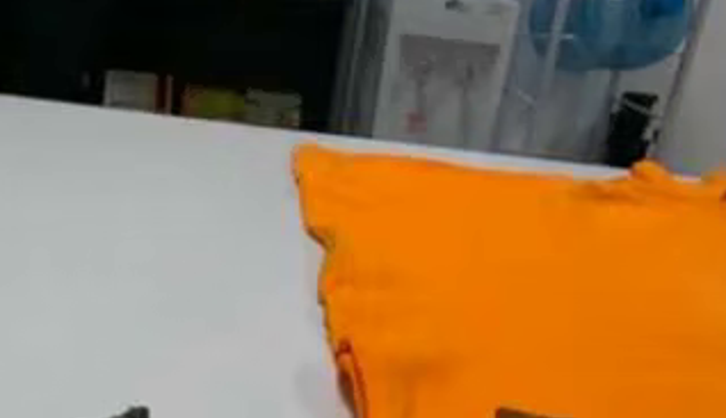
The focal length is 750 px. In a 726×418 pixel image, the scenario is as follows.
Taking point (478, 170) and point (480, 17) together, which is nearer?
point (478, 170)

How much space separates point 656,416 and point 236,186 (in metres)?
0.318

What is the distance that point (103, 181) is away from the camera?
1.682 feet

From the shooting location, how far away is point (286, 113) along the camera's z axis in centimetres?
199.1

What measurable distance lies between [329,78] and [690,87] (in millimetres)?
1076

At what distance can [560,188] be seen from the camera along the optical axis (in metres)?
0.634

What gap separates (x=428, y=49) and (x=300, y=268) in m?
1.378

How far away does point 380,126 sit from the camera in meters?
1.798

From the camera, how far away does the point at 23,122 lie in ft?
1.993

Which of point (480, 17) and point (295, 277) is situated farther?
point (480, 17)

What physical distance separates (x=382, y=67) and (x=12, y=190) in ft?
4.397

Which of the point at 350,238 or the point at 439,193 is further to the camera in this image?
the point at 439,193

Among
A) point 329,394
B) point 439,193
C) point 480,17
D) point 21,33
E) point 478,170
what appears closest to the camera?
point 329,394

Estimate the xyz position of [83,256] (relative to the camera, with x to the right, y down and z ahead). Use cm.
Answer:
(-15.7, 2.7, 40.6)

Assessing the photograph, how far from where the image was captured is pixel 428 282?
1.423 ft

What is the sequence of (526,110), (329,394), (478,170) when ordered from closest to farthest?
(329,394) < (478,170) < (526,110)

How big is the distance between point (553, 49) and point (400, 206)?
4.492 ft

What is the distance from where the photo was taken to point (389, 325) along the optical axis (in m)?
0.377

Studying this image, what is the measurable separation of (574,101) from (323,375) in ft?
6.647

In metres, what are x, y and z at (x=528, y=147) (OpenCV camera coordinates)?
(0.471, -0.176, 2.238)

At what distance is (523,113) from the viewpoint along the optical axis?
2185 millimetres

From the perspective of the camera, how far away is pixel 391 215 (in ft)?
1.712

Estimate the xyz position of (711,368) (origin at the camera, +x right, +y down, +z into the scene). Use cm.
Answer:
(17.6, 8.1, 39.7)
